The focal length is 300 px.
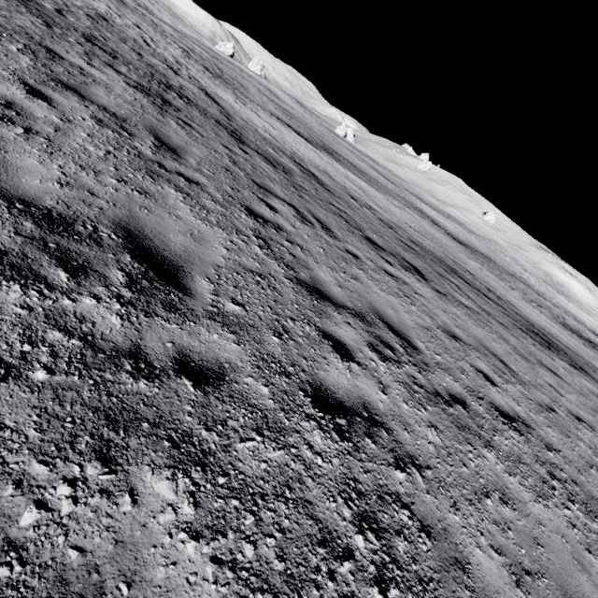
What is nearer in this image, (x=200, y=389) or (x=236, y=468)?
(x=236, y=468)

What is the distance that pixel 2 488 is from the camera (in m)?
1.34

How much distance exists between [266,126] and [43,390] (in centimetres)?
1945

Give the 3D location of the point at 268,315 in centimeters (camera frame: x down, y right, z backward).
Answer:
(19, -36, -354)

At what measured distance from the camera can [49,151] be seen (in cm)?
354

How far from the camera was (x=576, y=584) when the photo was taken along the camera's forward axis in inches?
119

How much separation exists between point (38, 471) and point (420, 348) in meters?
5.25

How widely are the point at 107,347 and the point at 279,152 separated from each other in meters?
13.1

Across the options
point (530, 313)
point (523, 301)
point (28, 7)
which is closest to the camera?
point (28, 7)

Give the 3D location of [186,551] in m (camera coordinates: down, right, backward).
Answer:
(1.29, -0.58, -1.53)

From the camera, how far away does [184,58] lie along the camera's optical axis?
830 inches

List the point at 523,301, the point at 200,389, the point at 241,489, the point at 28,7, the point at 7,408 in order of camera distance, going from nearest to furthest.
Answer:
the point at 7,408 → the point at 241,489 → the point at 200,389 → the point at 28,7 → the point at 523,301

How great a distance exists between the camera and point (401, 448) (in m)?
3.08

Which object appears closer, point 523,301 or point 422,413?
point 422,413

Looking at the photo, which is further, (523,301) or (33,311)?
(523,301)

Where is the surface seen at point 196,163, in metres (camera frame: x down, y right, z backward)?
(-2.77, -2.10, -6.14)

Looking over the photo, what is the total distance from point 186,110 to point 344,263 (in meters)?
7.34

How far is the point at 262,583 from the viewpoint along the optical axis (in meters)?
1.61

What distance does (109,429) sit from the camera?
5.72 ft

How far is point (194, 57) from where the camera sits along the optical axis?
26.3m

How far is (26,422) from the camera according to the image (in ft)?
5.10

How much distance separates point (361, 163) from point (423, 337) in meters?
46.4

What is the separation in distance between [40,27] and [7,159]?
7.81 meters
